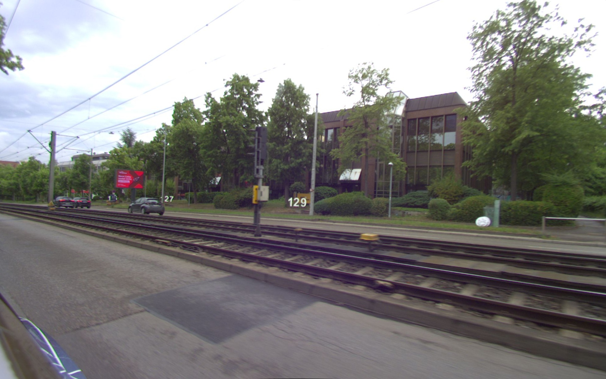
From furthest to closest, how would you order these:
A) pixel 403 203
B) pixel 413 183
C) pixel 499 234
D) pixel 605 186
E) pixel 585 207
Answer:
1. pixel 605 186
2. pixel 413 183
3. pixel 403 203
4. pixel 585 207
5. pixel 499 234

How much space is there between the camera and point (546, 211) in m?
17.6

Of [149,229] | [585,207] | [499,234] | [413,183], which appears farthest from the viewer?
[413,183]

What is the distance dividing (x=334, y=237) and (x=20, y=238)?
1066 centimetres

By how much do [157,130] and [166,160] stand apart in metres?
5.96

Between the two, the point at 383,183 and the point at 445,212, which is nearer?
the point at 445,212

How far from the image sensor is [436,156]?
30.1m

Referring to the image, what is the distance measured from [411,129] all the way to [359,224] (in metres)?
16.0

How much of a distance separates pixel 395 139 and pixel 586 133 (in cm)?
1633

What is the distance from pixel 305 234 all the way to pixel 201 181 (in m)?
34.6

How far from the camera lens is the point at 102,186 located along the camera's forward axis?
52439mm

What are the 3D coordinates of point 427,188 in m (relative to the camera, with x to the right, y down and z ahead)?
(12.55, 0.03, 30.62)

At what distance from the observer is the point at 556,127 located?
62.3 feet

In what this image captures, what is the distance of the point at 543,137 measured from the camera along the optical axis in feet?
62.8

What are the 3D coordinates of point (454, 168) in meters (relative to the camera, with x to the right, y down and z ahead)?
(14.32, -1.74, 28.87)

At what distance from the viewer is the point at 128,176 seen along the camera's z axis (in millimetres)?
47424

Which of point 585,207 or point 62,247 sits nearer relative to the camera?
point 62,247

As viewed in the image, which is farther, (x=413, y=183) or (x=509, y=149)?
(x=413, y=183)

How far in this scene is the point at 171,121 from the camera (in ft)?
145

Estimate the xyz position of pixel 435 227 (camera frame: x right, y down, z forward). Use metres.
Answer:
(7.39, 2.06, 16.93)

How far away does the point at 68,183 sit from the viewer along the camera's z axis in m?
64.3

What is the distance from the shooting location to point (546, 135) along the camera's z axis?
19439mm

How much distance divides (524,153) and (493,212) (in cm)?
729
